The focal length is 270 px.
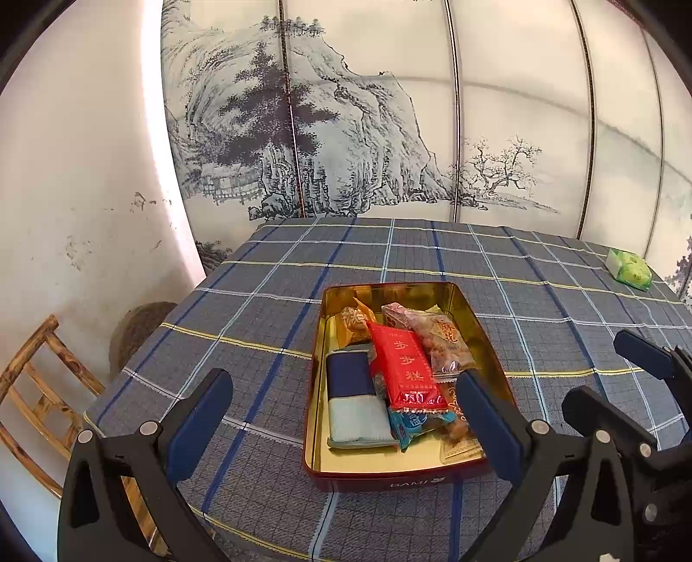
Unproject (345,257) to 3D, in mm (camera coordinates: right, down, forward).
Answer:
(3, -71, 522)

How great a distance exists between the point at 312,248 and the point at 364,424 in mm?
422

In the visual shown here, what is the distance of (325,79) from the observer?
0.582 metres

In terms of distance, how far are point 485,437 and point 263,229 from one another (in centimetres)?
73.6

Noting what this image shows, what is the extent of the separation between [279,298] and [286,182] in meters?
0.529

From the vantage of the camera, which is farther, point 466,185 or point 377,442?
point 466,185

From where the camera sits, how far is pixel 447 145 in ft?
2.167

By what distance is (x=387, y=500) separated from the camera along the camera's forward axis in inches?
6.60

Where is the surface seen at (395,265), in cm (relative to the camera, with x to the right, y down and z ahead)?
(9.5, -5.3, 48.3)

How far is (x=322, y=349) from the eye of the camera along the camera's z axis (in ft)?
0.977

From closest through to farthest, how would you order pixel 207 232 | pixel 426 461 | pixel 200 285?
pixel 426 461
pixel 200 285
pixel 207 232

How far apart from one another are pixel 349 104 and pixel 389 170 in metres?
0.239

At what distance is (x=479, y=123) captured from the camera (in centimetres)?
59.5

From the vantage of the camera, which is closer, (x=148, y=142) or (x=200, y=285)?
(x=200, y=285)

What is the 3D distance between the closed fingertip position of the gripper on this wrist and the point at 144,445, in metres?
0.098

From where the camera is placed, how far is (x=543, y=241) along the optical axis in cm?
56.2

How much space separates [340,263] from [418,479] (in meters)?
0.405

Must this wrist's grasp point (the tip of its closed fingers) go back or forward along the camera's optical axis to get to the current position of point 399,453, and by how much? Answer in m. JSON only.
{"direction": "forward", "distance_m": 0.074}

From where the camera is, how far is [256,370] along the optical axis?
0.297 meters

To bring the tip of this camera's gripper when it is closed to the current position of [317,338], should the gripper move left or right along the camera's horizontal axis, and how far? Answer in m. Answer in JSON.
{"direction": "left", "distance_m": 0.027}

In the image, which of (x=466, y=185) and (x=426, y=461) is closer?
(x=426, y=461)

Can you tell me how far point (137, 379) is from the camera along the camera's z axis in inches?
10.83

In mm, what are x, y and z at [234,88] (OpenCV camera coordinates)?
(-348, -649, 600)

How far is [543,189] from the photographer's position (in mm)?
633

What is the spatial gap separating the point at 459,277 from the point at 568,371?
0.818 feet

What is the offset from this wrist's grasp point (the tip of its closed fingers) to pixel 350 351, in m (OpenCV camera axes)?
(0.007, 0.029, 0.162)

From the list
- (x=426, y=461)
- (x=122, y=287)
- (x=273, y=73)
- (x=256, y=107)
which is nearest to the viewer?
(x=426, y=461)
